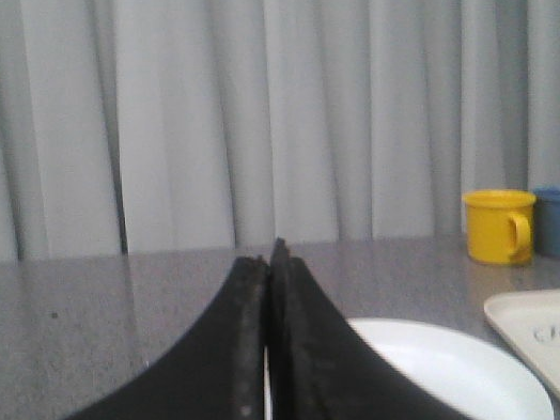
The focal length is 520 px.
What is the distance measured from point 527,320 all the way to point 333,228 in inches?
12.53

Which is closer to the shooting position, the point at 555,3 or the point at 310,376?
the point at 310,376

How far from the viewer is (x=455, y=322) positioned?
1.496 ft

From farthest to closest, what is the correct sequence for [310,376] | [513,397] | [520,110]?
1. [520,110]
2. [513,397]
3. [310,376]

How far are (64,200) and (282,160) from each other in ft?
0.991

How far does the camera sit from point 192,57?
2.223 feet

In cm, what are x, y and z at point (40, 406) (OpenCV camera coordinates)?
(-16.3, 13.3, 36.5)

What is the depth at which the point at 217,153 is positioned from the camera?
704mm

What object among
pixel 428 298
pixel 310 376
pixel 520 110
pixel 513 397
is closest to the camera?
pixel 310 376

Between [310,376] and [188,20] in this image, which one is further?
[188,20]

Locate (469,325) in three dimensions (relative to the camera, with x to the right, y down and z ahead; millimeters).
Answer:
(157, 95, 447)

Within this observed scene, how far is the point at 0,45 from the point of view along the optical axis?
2.237 feet

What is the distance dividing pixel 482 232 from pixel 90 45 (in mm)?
543

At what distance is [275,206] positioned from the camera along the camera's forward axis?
72.1cm

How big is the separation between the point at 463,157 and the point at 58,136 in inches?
21.54

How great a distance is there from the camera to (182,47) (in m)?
0.674

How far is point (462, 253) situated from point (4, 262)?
60.7 centimetres

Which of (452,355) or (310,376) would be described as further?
(452,355)

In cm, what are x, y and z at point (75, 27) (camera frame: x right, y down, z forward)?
(-26.7, -23.8, 66.9)

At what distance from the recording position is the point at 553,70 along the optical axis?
0.690 metres

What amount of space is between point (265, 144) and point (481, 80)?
29.9cm

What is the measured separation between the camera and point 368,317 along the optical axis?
1.561ft

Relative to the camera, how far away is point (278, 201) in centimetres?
71.9
